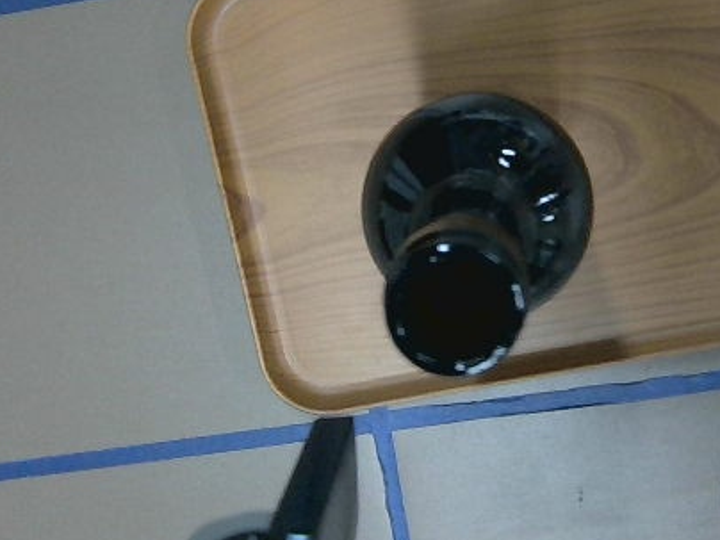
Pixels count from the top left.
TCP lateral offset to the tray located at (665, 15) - 7.9cm right
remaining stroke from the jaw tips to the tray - 24.6cm
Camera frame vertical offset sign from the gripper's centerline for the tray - up
